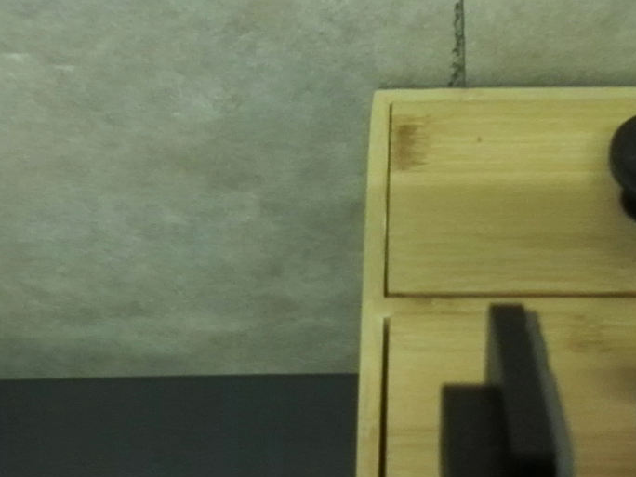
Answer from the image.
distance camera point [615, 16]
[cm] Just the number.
28.5
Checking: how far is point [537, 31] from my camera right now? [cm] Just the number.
29.4
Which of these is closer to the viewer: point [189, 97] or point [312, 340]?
point [189, 97]
